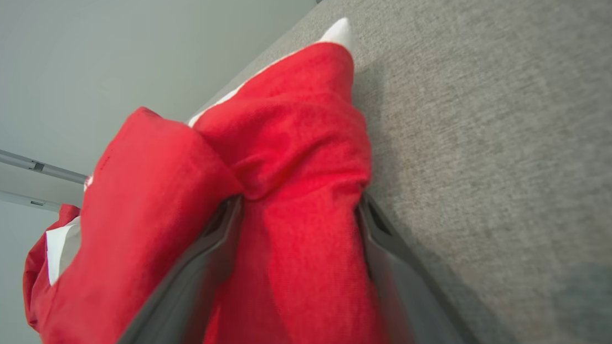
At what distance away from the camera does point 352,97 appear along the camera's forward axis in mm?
128

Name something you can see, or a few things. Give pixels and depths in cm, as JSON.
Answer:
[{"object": "red garment", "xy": [292, 144], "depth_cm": 10.3}]

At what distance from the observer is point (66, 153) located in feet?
2.29

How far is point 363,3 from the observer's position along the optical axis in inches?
6.01

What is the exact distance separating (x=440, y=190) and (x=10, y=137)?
961 mm

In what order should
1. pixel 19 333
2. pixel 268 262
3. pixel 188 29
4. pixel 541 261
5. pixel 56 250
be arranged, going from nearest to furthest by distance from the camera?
pixel 541 261 → pixel 268 262 → pixel 56 250 → pixel 188 29 → pixel 19 333

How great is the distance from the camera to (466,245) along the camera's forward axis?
0.08 meters

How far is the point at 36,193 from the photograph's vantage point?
0.70 metres

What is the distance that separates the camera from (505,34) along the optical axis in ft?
0.31

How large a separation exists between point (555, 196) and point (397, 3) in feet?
0.36

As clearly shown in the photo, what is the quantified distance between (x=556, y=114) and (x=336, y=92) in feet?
0.22

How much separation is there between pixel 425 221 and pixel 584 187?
3.9 cm

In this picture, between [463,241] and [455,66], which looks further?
[455,66]

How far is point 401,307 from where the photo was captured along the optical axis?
0.07 metres

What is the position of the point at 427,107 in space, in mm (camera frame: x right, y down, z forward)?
(44, -23, 102)

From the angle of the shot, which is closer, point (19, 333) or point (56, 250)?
point (56, 250)

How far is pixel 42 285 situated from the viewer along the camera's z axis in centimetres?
31.2

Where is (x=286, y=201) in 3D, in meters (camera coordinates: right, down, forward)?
(-0.007, 0.011, 0.105)
